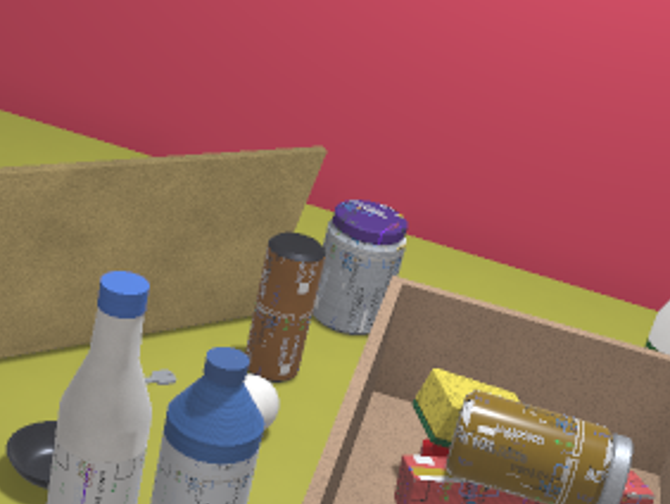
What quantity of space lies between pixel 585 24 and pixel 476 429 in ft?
2.070

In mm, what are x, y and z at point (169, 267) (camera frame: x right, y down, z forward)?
(-150, 15, 1114)

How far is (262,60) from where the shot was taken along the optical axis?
1.472 metres

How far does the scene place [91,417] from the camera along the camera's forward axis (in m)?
0.767

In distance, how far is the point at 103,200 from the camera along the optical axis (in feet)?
3.316

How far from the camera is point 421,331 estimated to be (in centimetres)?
111.4

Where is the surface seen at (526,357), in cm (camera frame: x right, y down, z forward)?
(17.4, 9.7, 110.3)

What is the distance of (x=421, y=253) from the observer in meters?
1.467

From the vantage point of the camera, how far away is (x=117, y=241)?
3.452ft

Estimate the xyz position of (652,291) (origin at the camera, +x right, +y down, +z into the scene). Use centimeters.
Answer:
(38.1, 4.7, 145.6)

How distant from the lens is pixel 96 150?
60.34 inches

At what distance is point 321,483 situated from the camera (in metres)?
0.799

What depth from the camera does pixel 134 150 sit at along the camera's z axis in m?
1.559
